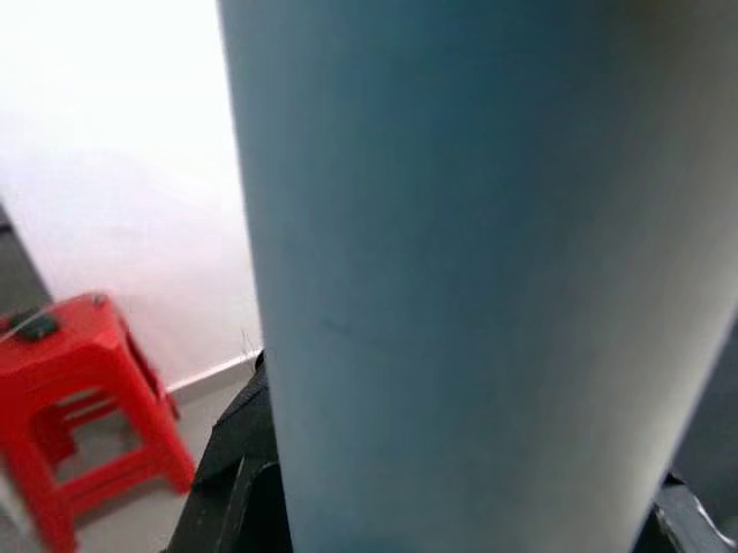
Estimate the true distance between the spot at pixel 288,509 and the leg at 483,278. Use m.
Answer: 0.044
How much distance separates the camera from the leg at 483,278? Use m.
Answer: 0.043
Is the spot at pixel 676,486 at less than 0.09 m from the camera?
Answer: Yes
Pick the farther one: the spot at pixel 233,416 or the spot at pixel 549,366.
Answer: spot at pixel 233,416
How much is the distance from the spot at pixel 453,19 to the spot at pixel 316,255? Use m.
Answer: 0.025
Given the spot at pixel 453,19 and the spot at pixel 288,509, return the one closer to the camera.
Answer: spot at pixel 453,19
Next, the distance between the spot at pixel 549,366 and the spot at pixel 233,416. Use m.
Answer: 0.050
